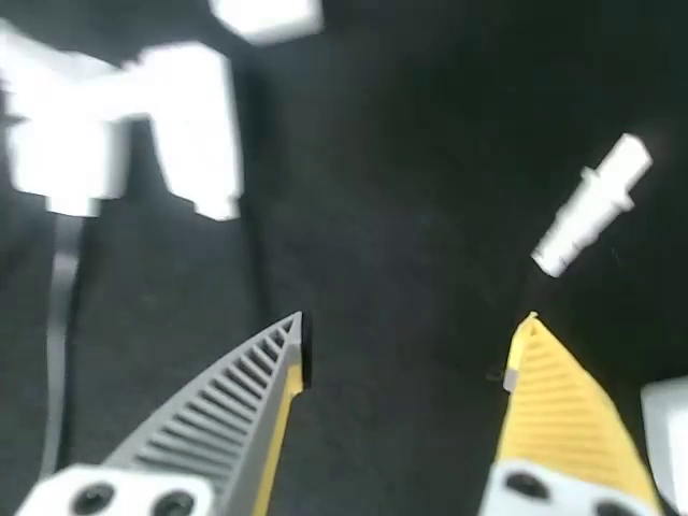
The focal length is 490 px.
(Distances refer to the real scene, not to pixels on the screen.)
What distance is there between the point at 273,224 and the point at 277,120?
38 mm

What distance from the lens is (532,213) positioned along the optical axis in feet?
0.60

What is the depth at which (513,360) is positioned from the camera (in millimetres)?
112

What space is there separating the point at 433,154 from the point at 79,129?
122 mm

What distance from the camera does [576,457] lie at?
0.08 m

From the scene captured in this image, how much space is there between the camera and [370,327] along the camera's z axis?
193 millimetres

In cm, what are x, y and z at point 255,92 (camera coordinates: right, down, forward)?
(-2.8, -5.7, 17.7)

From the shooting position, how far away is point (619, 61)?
170 mm

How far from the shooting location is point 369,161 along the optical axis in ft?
0.59

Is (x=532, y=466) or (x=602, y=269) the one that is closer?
(x=532, y=466)

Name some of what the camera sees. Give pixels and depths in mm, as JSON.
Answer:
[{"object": "plug", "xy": [591, 205], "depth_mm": 174}]

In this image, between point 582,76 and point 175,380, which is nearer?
point 582,76

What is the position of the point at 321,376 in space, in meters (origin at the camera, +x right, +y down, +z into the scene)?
(-0.004, 0.051, 0.198)

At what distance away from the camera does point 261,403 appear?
0.09 meters

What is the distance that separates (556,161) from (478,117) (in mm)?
33

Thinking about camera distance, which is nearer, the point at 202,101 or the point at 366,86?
the point at 202,101

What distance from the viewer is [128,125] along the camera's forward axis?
181 mm

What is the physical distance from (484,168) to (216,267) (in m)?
0.11
